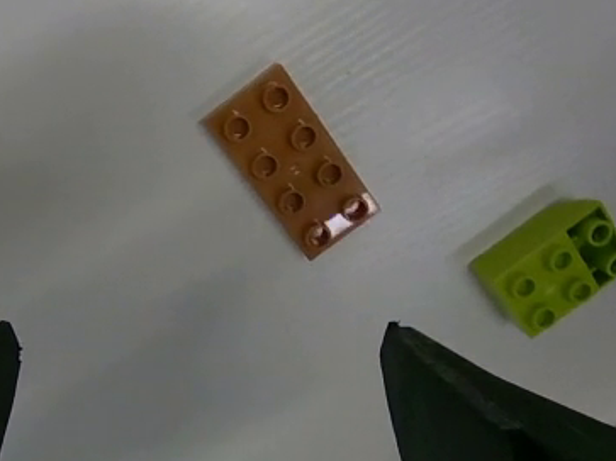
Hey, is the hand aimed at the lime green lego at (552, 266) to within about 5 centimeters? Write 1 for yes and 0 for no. 0
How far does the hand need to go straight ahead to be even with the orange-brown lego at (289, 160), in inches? 3.5 inches
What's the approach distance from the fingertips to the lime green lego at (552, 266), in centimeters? 6.6 centimeters
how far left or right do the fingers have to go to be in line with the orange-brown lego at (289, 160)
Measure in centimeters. right by 2.9 centimeters
